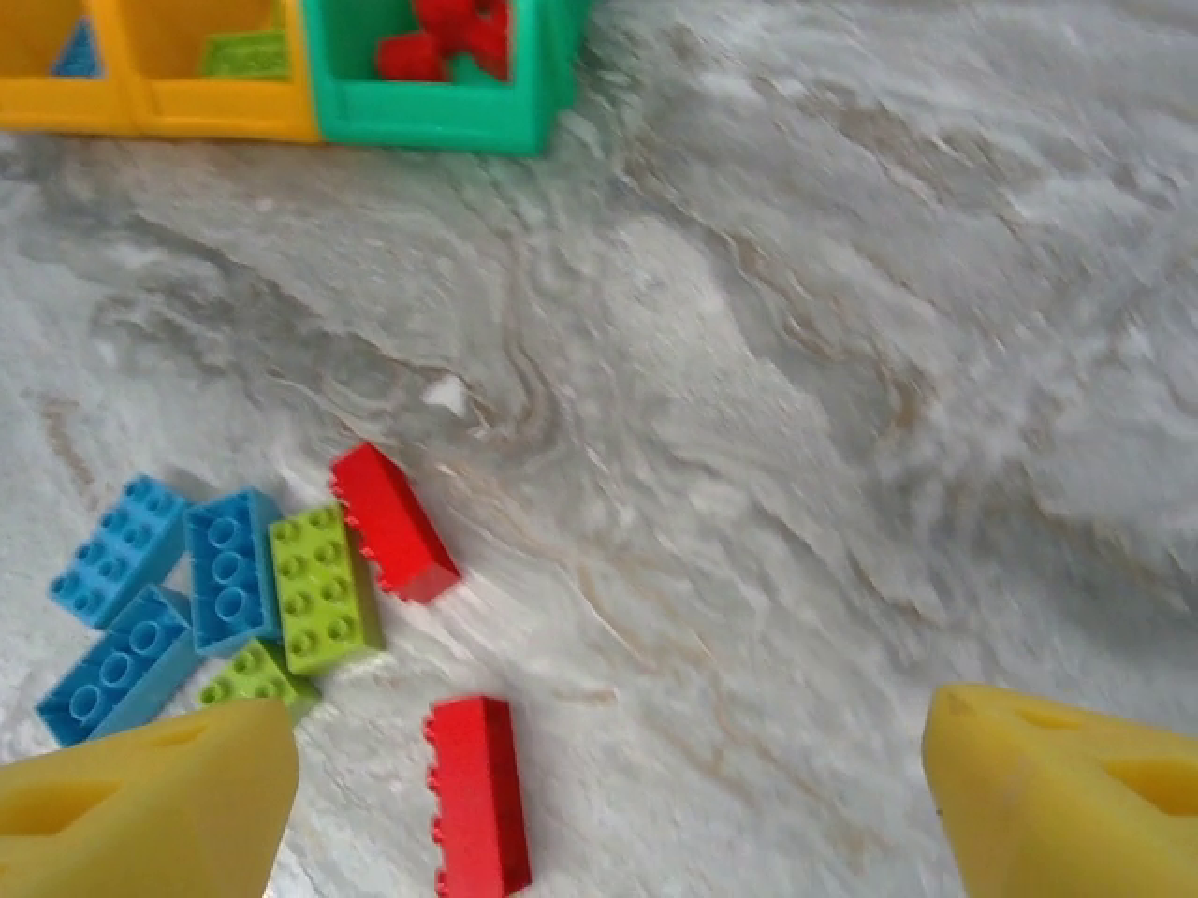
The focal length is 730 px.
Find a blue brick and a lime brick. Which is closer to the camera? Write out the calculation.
Blue brick: at (131, 552), depth ≈ 31.3 cm
Lime brick: at (326, 599), depth ≈ 28.4 cm
Depths: 28.4 < 31.3
Answer: lime brick
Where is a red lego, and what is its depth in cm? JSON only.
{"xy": [480, 837], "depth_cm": 23.2}
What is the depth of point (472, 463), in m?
0.32
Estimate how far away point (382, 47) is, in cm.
39.1
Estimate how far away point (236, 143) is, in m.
0.43
